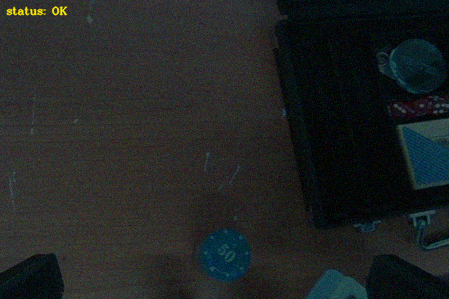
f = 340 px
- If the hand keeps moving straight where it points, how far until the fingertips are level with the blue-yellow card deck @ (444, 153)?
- 0.225 m
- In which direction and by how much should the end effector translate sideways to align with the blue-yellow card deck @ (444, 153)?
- 0.225 m right
